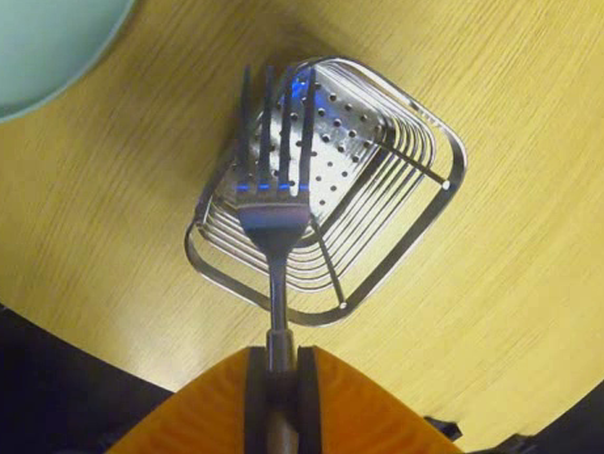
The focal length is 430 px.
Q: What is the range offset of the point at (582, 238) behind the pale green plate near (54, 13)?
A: 9.1cm
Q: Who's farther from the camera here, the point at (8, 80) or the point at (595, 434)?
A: the point at (595, 434)
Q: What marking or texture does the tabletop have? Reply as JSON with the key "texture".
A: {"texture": "wood grain"}
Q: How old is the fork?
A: Can't tell from a photo.
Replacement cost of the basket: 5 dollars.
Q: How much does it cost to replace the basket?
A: Replacing the basket costs 5 dollars.
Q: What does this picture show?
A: An orange-fingered gripper holds a metal fork above a small wire basket on a wooden table, with part of a pale blue-green dish at the top left.
